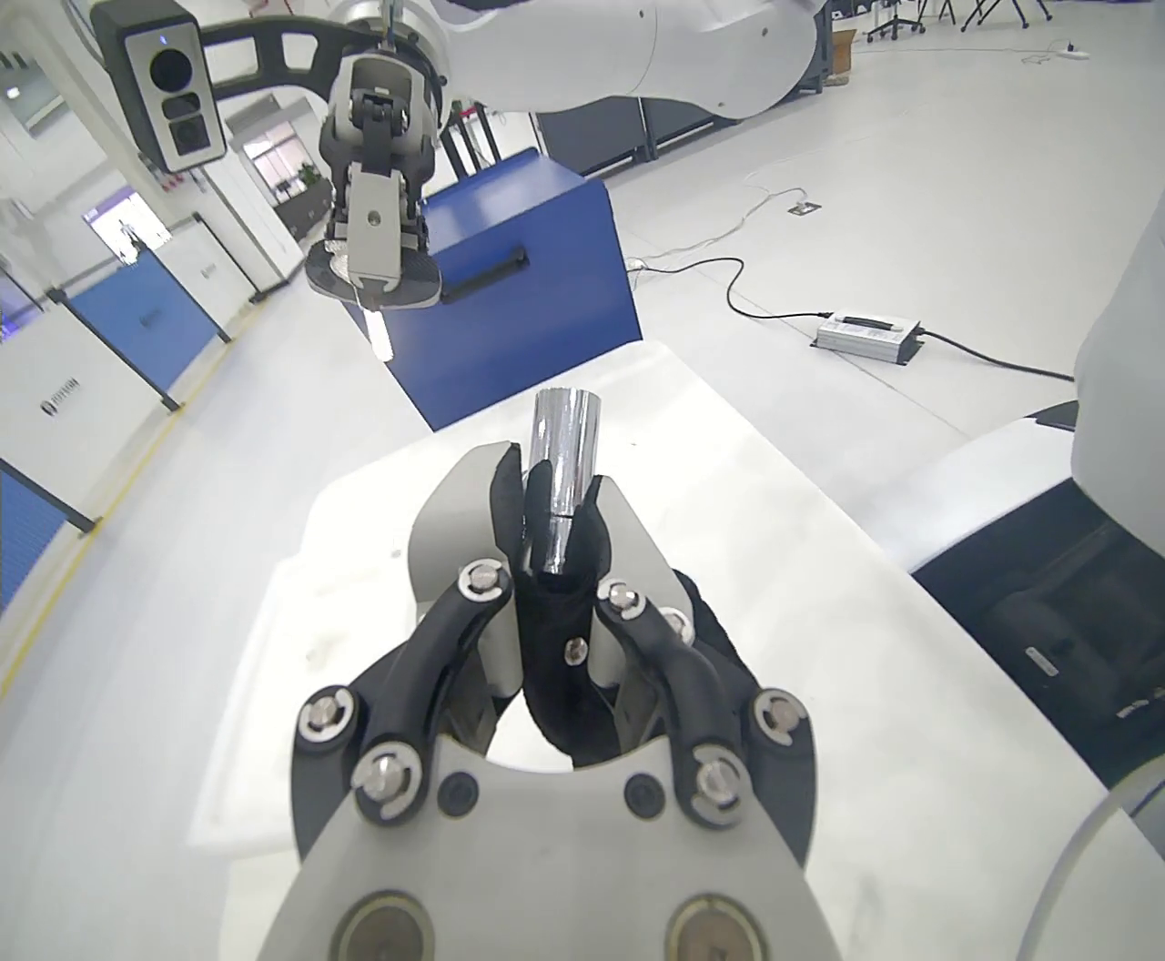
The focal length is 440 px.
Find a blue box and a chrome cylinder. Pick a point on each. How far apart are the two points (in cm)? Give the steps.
Blue box: pixel (509, 299), depth ≈ 64.7 cm
Chrome cylinder: pixel (565, 428), depth ≈ 11.6 cm
Gap across the image ≈ 27.5 cm
Depth gap = 64.7 − 11.6 = 53.1 cm
Total distance = √(gap across the image² + depth gap²) = √(27.5² + 53.1²) = 59.8 cm
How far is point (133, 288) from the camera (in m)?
3.55
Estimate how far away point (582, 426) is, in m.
0.12
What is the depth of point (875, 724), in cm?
26.2
